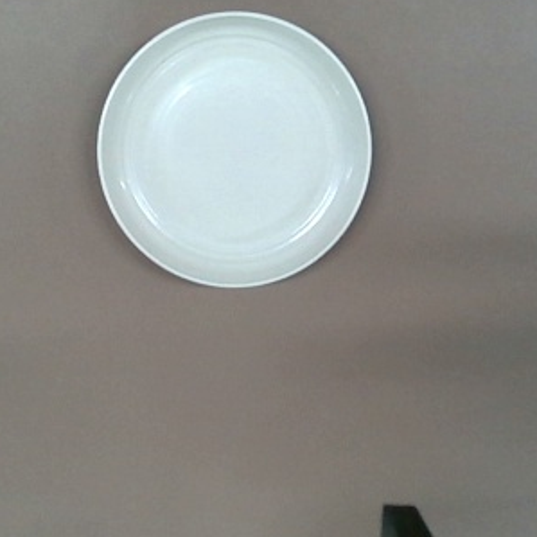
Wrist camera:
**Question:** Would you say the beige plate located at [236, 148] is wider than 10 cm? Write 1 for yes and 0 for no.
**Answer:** 1

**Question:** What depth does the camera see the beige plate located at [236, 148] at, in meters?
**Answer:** roughly 0.523 m

